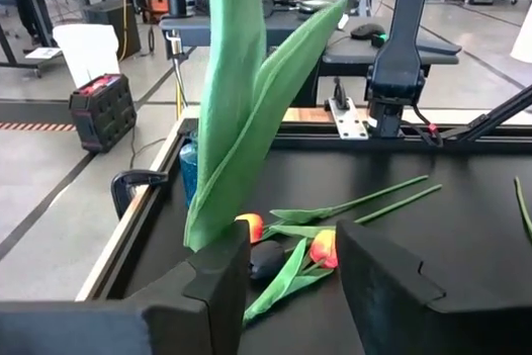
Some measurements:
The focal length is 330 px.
(1) Would the gripper have to move left or right to meet the red tulip at (258, 229)?
A. right
B. left
Solution: B
(2) How far must the arm move sideways so the gripper is aligned with the blue vase?
A. left: 106 millimeters
B. right: 106 millimeters
Solution: A
(3) Vertical offset of the green leaf at (278, 287) w.r.t. gripper axis, end-effector frame.
A. down: 160 millimeters
B. up: 160 millimeters
Solution: A
